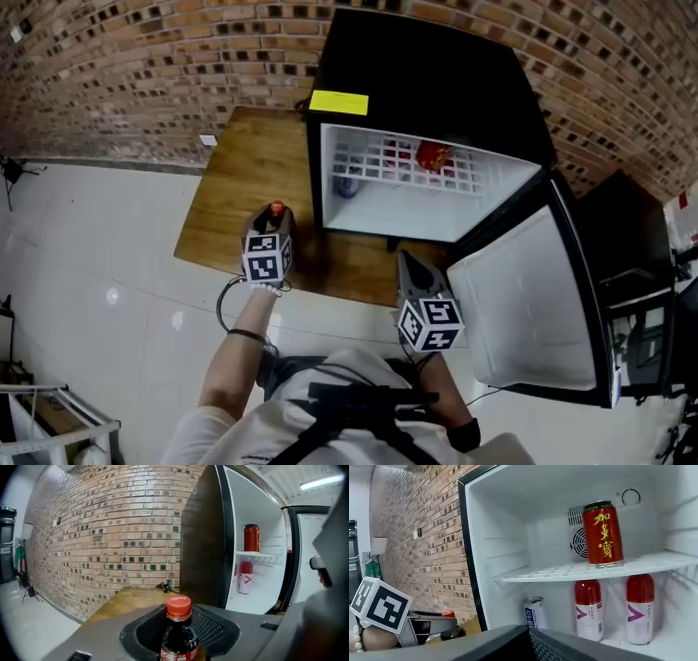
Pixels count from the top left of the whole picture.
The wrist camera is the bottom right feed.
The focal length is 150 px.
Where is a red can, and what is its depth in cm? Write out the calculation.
Pixel: (602, 532)
Opposite edges: (585, 535), (619, 531)
Span in the image = √((619 − 585)² + (535 − 531)²) = 34 px
Actual span ≈ 6.0 cm
Depth = focal length × actual span ÷ span in the image = 150 × 6.0 ÷ 34 = 26.5 cm
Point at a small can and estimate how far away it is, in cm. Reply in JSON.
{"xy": [534, 613], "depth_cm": 33.1}
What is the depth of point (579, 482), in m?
0.319
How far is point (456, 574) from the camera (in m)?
1.161
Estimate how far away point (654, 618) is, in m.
0.297
